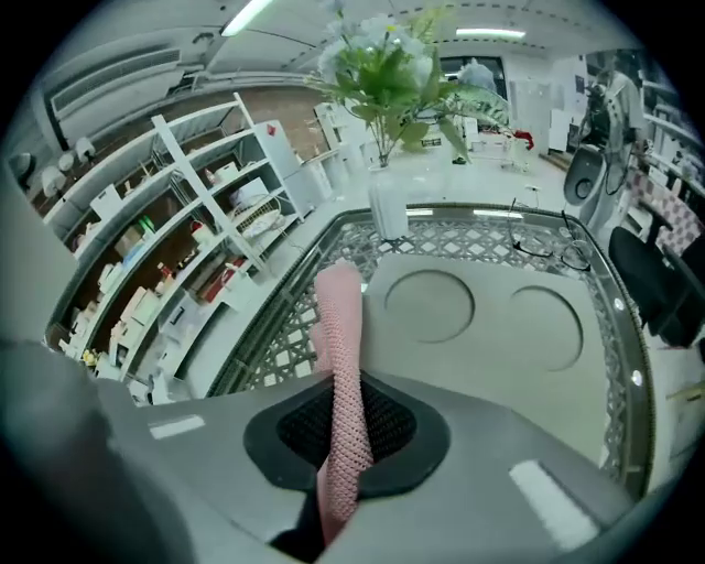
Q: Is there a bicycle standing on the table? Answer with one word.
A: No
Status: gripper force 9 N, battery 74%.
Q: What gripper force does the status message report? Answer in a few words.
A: 9 N
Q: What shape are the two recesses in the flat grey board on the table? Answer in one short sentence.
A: The two recesses are round.
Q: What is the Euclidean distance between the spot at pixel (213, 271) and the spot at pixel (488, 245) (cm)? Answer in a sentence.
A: The distance is about 253.2cm.
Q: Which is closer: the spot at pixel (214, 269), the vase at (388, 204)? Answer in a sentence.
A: It looks like the vase at (388, 204) is nearer.
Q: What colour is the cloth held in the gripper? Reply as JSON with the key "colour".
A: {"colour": "pink"}
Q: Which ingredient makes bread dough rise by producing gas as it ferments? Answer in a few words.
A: Yeast
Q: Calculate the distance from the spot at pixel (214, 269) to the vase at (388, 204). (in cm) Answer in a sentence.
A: My estimate is 239.6cm.
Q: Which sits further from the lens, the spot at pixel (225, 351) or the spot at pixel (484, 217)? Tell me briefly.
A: Looks like the spot at pixel (225, 351).
